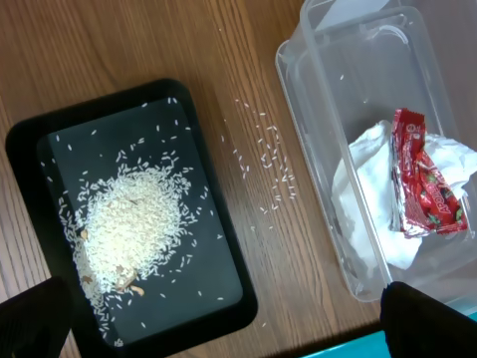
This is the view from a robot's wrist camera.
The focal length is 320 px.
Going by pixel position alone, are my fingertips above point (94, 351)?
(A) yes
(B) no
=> (A)
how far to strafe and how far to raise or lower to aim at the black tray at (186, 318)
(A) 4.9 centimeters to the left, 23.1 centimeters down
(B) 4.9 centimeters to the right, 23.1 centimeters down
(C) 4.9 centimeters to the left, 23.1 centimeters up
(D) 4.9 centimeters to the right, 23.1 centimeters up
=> (A)
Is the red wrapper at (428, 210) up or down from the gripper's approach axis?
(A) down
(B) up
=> (A)
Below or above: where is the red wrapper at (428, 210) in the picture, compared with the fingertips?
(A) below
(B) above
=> (B)
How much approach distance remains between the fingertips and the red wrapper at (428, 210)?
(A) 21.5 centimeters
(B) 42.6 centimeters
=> (A)
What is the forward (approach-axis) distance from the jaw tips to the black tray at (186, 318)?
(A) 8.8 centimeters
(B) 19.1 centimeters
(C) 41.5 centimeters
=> (B)
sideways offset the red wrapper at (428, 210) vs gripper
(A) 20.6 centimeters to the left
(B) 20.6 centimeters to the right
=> (B)
